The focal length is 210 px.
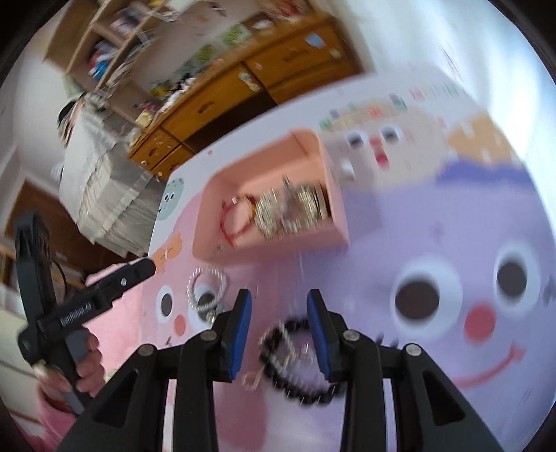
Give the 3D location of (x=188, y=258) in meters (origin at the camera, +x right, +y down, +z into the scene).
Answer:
(-0.147, 0.030, 0.322)

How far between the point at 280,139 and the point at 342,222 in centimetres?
12.6

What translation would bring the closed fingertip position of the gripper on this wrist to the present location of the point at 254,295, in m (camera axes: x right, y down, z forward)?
(-0.028, 0.025, 0.100)

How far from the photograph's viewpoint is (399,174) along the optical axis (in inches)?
7.36

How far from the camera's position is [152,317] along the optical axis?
329mm

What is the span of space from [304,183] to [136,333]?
0.756 metres

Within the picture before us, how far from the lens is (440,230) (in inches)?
5.86

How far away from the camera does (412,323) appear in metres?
0.138

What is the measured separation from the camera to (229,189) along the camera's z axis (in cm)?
30.4

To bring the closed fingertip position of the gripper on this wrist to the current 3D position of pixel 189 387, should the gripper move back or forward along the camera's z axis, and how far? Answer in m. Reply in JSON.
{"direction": "back", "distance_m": 0.081}

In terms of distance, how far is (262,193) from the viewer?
0.912 ft

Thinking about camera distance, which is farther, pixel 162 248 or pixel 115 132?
pixel 115 132

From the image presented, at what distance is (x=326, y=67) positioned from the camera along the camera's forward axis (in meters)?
0.550

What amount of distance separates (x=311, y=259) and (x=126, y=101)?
4.782 feet

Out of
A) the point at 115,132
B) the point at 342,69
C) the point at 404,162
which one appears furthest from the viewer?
the point at 115,132

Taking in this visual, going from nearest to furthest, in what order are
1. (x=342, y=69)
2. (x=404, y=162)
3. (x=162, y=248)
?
(x=404, y=162), (x=162, y=248), (x=342, y=69)

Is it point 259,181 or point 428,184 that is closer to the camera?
point 428,184

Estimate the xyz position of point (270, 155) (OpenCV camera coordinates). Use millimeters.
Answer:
(-10, -106, 254)

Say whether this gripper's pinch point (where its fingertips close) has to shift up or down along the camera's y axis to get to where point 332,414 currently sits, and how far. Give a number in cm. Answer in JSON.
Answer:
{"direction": "down", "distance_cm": 12.1}

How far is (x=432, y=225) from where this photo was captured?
0.505 feet

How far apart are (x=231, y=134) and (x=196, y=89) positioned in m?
0.468

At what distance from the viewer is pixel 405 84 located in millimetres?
217

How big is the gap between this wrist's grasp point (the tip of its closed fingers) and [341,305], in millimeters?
75

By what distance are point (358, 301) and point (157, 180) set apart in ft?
4.491

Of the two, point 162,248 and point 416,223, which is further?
point 162,248

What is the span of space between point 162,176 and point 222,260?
113.2cm

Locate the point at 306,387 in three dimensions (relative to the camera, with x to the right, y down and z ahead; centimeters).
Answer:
(2.6, 13.6, 16.2)
